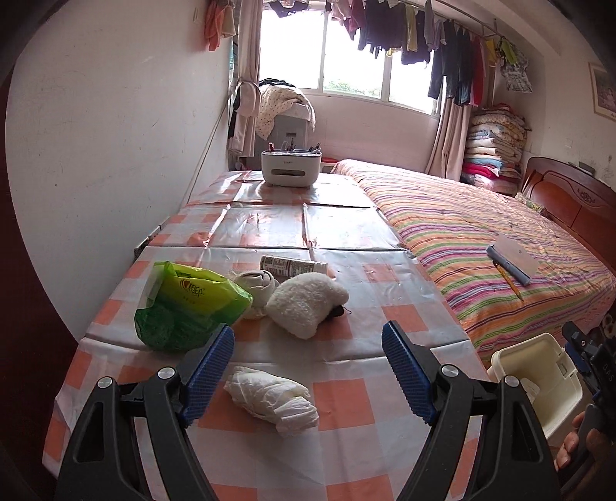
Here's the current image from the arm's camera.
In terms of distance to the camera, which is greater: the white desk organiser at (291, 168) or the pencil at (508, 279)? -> Of the white desk organiser at (291, 168) and the pencil at (508, 279), the one sitting further away is the white desk organiser.
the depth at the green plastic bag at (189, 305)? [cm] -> The range from the camera to the green plastic bag at (189, 305) is 23.6 centimeters.
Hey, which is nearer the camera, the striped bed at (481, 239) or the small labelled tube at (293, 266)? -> The nearer to the camera, of the striped bed at (481, 239) and the small labelled tube at (293, 266), is the small labelled tube.
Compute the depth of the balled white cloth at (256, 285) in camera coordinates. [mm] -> Looking through the camera, the balled white cloth at (256, 285) is about 294 millimeters away.
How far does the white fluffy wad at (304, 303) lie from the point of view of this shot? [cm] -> The estimated depth of the white fluffy wad at (304, 303) from the camera is 26.3 centimeters.
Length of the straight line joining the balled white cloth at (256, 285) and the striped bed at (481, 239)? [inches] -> In the real scene, the balled white cloth at (256, 285) and the striped bed at (481, 239) are separated by 24.9 inches, point to point.
